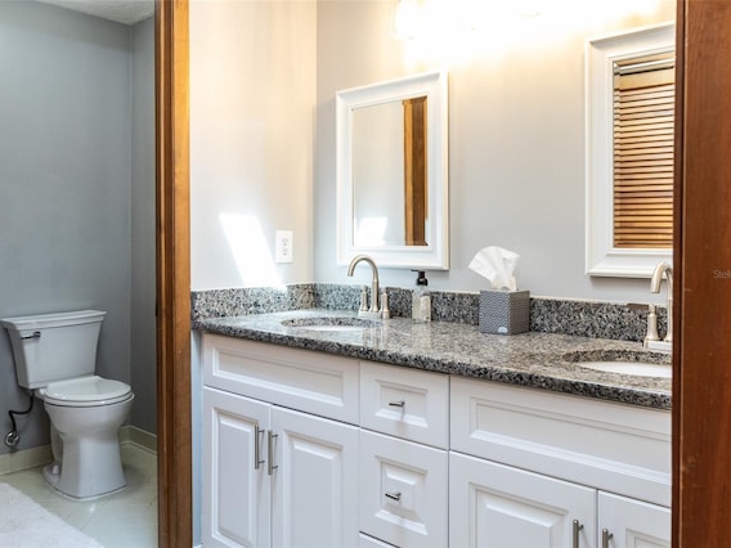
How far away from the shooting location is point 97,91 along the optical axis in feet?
11.0

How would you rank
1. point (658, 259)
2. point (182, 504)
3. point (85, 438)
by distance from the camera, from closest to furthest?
point (658, 259) → point (182, 504) → point (85, 438)

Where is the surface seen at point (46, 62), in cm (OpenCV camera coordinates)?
(-160, -106, 319)

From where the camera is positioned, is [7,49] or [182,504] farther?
[7,49]

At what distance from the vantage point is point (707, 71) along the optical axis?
0.44m

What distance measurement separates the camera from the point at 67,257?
3.27 meters

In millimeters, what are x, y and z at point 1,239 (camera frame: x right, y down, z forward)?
(-1742, -163, 3040)

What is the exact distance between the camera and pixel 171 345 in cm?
204

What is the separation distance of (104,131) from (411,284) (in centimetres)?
210

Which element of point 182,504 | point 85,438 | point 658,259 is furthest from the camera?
point 85,438

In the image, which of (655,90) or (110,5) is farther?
(110,5)

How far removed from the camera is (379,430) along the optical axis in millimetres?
1597

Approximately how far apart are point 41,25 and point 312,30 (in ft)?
5.25

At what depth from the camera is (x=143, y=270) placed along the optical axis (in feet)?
11.2

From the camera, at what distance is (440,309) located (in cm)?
211

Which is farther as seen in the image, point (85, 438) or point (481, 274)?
point (85, 438)

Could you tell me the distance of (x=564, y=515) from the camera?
1.29 m

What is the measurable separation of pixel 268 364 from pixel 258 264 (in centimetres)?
53

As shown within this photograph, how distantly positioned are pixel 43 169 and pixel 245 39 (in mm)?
1538

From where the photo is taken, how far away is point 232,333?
1.96m

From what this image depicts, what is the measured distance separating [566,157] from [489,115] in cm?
29

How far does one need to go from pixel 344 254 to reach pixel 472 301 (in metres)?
0.57

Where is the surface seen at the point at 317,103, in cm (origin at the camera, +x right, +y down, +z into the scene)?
(-19, -66, 249)
